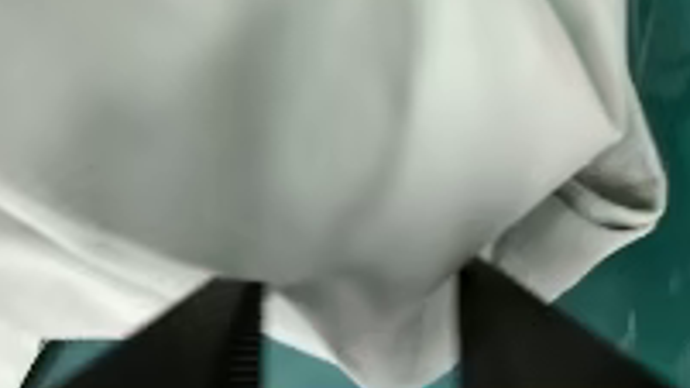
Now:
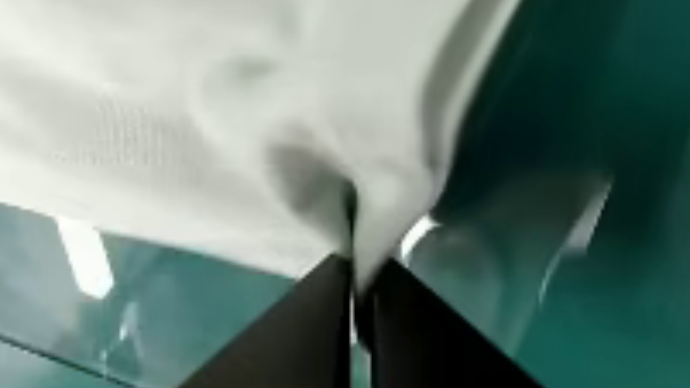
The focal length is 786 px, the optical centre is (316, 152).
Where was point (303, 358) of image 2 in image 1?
on the gripper
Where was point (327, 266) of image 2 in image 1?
on the gripper
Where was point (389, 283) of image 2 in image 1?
on the gripper
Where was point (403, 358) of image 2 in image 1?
on the gripper
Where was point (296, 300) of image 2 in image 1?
on the gripper
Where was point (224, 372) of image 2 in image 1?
on the gripper
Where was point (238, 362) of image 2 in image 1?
on the gripper
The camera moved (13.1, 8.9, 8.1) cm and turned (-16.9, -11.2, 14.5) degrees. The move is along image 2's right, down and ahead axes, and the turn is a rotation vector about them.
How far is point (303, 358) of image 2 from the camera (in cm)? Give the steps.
Match in image 1: it moves with the camera, so can't triangulate
Depth ~ 11.5 cm
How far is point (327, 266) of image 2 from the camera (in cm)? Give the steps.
Match in image 1: it moves with the camera, so can't triangulate
Depth ~ 15.5 cm
